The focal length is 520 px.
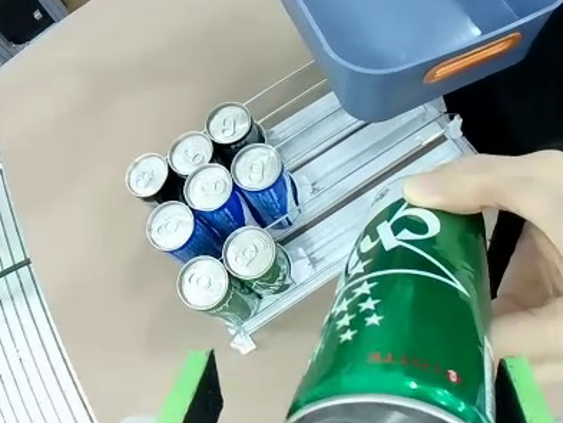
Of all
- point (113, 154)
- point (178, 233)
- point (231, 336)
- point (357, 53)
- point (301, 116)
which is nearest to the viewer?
point (357, 53)

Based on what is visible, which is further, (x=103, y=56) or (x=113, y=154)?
(x=103, y=56)

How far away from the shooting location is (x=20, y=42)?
6.015 ft

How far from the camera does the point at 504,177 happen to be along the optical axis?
19.5 centimetres

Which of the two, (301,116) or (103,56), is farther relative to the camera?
(103,56)

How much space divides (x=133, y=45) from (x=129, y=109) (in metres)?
0.125

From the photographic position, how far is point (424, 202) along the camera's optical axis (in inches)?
7.95

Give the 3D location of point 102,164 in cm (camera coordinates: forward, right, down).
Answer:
(73.0, -26.5, -6.9)

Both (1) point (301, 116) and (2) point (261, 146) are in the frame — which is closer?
(2) point (261, 146)

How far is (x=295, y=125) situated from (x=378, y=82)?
0.350 metres

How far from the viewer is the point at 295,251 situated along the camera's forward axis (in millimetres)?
609

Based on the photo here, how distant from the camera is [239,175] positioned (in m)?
0.520

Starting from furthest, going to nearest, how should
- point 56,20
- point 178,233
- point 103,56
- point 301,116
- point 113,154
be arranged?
point 56,20, point 103,56, point 113,154, point 301,116, point 178,233

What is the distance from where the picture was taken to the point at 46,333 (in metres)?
0.812

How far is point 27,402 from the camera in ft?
2.555

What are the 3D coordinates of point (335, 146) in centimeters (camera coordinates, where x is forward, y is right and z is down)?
(65.7, 6.9, -8.3)

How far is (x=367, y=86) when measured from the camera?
0.340 metres

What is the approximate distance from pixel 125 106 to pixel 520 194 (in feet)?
2.202

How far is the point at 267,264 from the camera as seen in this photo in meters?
0.484

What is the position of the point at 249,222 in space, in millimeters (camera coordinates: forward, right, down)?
(583, -36, 13)

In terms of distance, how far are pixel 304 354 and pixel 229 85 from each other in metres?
0.388

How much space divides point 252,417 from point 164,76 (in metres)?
0.502

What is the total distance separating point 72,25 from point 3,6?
138.6 cm
